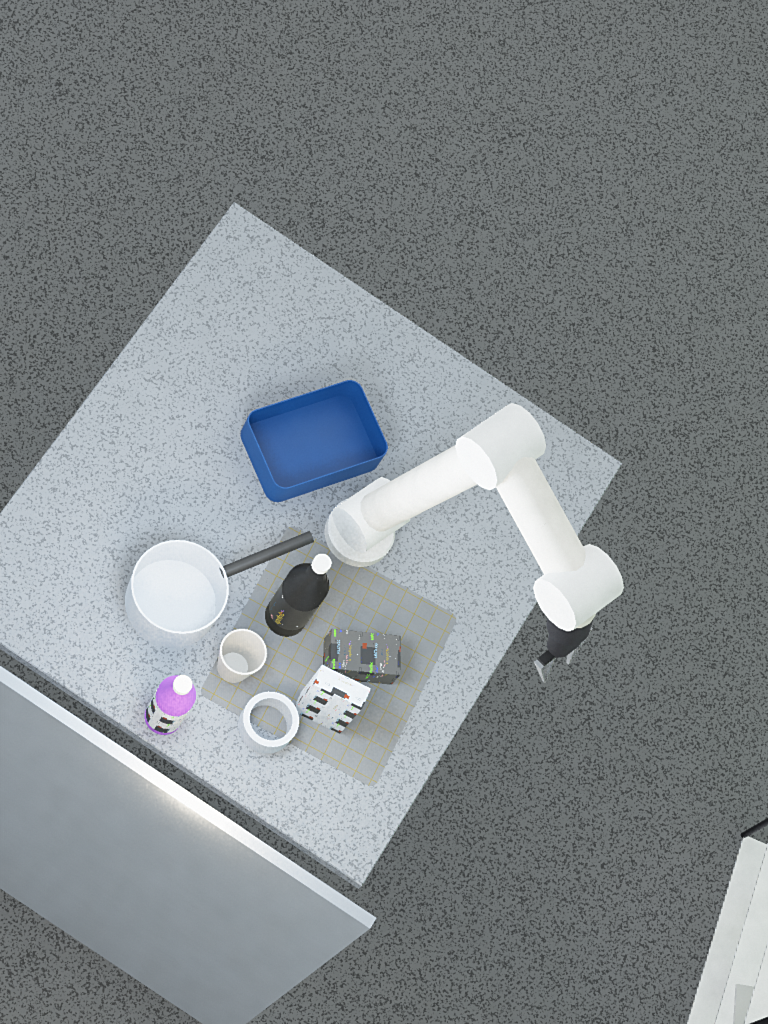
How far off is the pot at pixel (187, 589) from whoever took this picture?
approx. 4.25 metres
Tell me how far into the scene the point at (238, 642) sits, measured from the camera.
approx. 4.19 metres
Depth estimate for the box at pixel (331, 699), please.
approx. 4.10 metres
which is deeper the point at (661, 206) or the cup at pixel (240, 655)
the point at (661, 206)
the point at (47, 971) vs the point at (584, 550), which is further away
the point at (47, 971)
